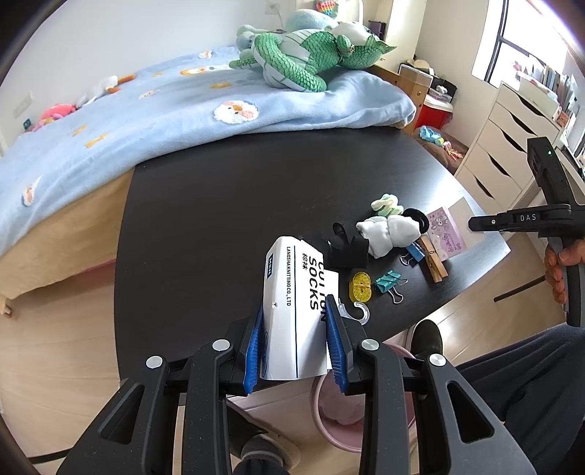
Work out which of the spot at (471, 240) and the spot at (321, 297) is closer to the camera. Tell me briefly.
=> Going with the spot at (321, 297).
Is the gap between the camera and the spot at (107, 255) smaller than 0.19 m? Return a boolean.
=> False
From where this photo was taken, how far away is the spot at (265, 386)? Answer in a sentence.
=> That's 0.162 m.
Could you estimate how far the spot at (317, 371) is from the camera? Tell me briefly.
=> Looks like 0.091 m.
